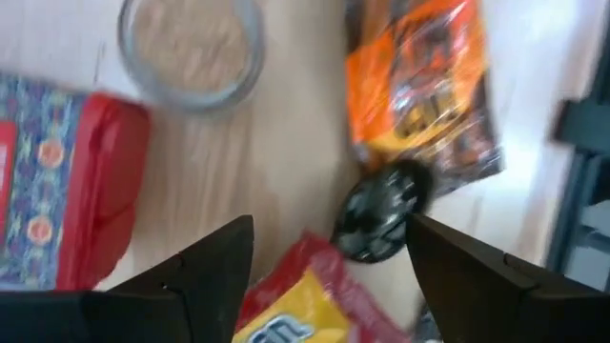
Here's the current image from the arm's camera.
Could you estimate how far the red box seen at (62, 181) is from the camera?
8.9 centimetres.
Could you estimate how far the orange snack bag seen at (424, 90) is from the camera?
14.1 centimetres.
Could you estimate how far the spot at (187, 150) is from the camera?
13.7 centimetres.
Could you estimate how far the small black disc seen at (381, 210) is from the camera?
14.6 centimetres.
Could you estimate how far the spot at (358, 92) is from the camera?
13.6 centimetres.
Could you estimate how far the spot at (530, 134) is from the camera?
17.2 centimetres.
